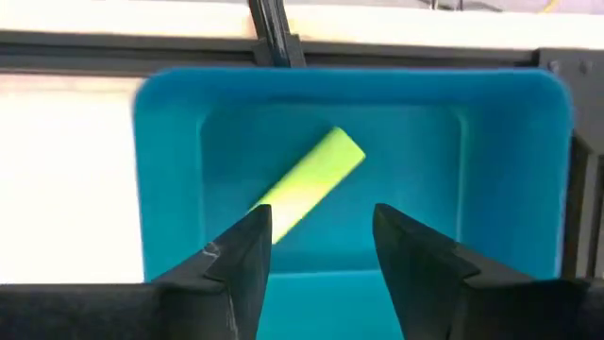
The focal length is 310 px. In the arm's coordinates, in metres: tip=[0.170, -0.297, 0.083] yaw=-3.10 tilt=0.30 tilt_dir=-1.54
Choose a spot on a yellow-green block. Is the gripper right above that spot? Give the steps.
Yellow-green block: pixel (311, 181)
Going straight down, the gripper lands at: (317, 192)
Offset right in the image ≈ -0.004 m
Offset up in the image ≈ 0.006 m
Image right, in the arm's axes = (cos(yaw), sin(yaw)) = (cos(-3.10), sin(-3.10)) = (-0.999, -0.042)
Image up, in the arm's axes = (-sin(yaw), cos(yaw)) = (0.042, -0.999)
Move = offset right × image right + offset up × image up = -0.004 × (-0.999, -0.042) + 0.006 × (0.042, -0.999) = (0.004, -0.006) m
Target = tip + move = (0.170, -0.297) + (0.004, -0.006) = (0.174, -0.303) m
Distance to move = √(0.004² + (-0.006)²) = 0.007 m
Lined up (within 0.02 m)? 0.007 < 0.02, so yes
